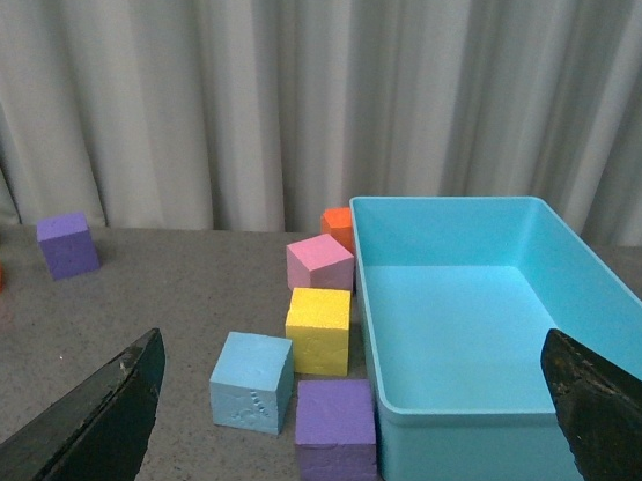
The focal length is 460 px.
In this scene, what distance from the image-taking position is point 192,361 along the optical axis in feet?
1.570

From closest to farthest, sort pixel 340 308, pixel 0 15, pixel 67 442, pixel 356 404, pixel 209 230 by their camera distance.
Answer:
pixel 67 442 < pixel 356 404 < pixel 340 308 < pixel 0 15 < pixel 209 230

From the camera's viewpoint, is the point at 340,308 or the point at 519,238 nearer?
the point at 340,308

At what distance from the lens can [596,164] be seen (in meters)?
0.657

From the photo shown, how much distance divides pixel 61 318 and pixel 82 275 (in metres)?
0.087

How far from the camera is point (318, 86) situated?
0.634 metres

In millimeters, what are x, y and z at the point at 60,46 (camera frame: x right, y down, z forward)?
(-342, -255, 587)

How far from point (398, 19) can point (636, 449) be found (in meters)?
0.637

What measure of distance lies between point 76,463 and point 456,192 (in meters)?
0.713

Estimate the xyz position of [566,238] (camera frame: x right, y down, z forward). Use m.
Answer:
(0.272, -0.002, 0.517)

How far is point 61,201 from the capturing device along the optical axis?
2.259 ft

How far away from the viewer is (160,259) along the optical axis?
0.641 meters

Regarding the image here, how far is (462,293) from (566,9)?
363 mm

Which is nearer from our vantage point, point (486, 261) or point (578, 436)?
point (578, 436)

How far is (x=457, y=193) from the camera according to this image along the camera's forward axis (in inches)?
28.79

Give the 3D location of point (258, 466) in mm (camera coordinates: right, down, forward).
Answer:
(-52, 187, 378)

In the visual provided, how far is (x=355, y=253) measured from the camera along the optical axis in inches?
19.73

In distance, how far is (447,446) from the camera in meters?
0.327

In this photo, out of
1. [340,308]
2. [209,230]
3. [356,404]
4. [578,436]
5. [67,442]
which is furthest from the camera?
[209,230]

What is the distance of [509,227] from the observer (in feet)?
1.991

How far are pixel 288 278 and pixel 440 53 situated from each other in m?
0.344

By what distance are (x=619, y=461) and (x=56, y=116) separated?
709mm

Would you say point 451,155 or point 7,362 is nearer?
point 7,362
